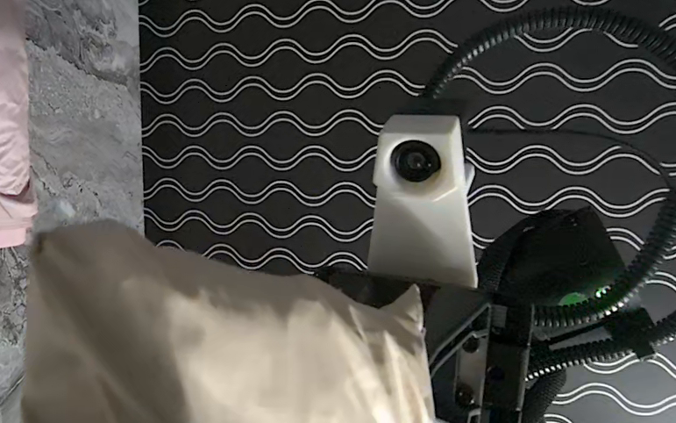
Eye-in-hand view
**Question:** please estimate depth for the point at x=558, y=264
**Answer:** Depth: 0.386 metres.

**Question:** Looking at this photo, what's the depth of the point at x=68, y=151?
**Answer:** Roughly 0.539 metres from the viewpoint.

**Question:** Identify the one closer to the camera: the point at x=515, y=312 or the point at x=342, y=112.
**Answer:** Pretty sure it's the point at x=515, y=312.

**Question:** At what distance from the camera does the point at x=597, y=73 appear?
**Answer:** About 0.733 metres.

